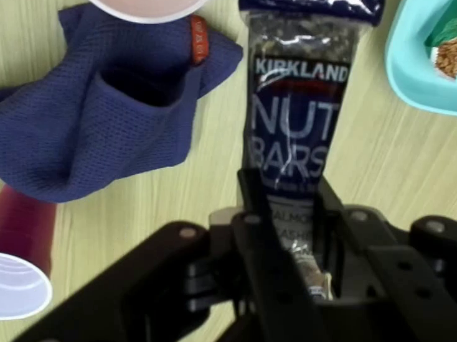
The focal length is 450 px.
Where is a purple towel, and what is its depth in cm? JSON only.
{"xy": [86, 128], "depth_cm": 35.1}
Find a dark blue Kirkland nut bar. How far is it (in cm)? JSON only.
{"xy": [308, 4], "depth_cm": 13.4}
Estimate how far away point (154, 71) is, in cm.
37.0
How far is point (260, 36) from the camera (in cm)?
14.0
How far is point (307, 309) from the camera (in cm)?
8.4
